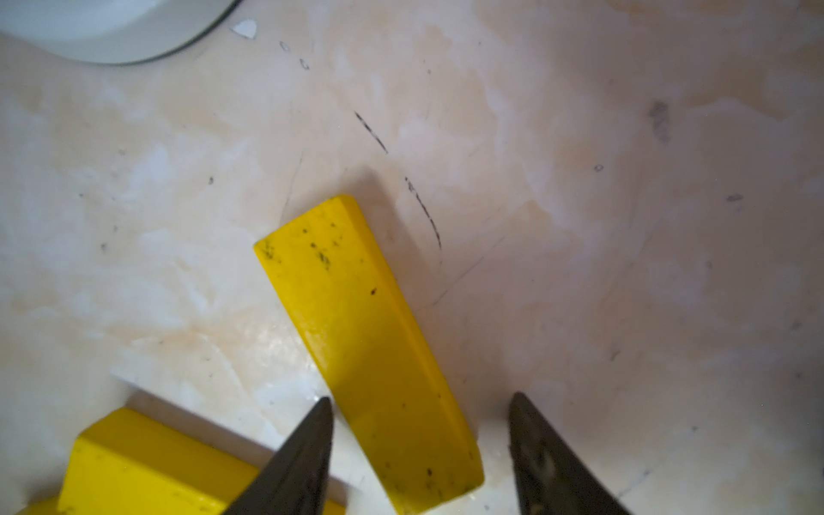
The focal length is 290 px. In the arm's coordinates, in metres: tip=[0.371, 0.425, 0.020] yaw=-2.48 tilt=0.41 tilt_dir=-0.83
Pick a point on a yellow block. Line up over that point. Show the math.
Yellow block: pixel (322, 258)
Where the gripper would land: (413, 419)
Gap right in the picture ≈ -0.027 m
Gap up in the picture ≈ 0.050 m
Picture right, in the arm's axes = (cos(yaw), sin(yaw)) = (cos(-2.48), sin(-2.48)) = (-0.789, -0.614)
Picture up, in the arm's axes = (-sin(yaw), cos(yaw)) = (0.614, -0.789)
Move = gap right · picture right + gap up · picture up = -0.027 · (-0.789, -0.614) + 0.050 · (0.614, -0.789) = (0.052, -0.023) m
New position = tip + move = (0.371, 0.425) + (0.052, -0.023) = (0.423, 0.402) m
Distance to move = √(0.052² + (-0.023)²) = 0.057 m
Lined up already (within 0.02 m)? 0.057 ≥ 0.02, so no
